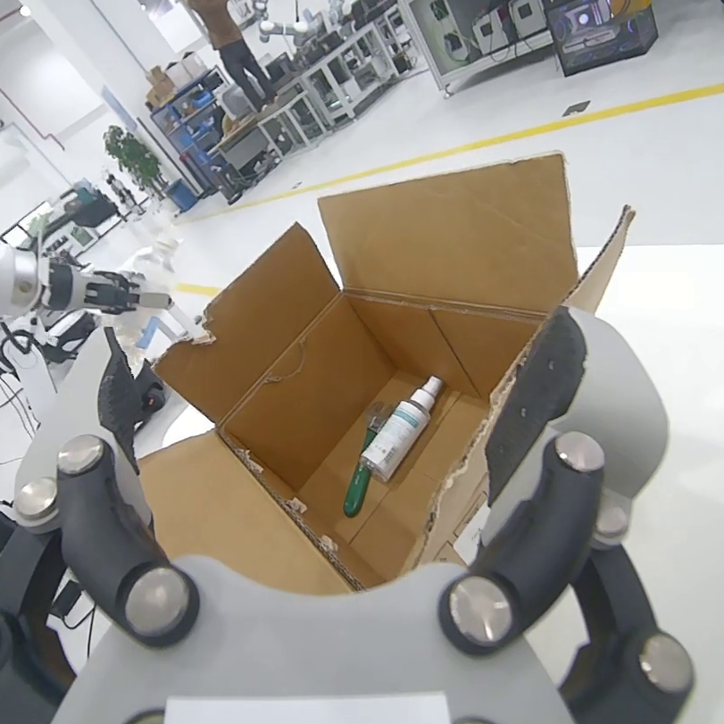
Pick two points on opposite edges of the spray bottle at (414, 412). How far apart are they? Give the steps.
Actual span ≈ 14.1 cm
Endpoints: (372, 472), (439, 378)
Span in the image = sqrt((439 - 372)^2 + (472 - 378)^2) = 115 px
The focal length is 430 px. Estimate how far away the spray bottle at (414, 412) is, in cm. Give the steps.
Distance = focal length * actual span / span in the image = 430 * 14.1 / 115 = 52.7 cm
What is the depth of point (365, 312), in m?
0.542
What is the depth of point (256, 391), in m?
0.507
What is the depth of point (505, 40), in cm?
305.4
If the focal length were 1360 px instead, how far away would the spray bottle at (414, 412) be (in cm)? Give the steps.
Distance = focal length * actual span / span in the image = 1360 * 14.1 / 115 = 166.7 cm
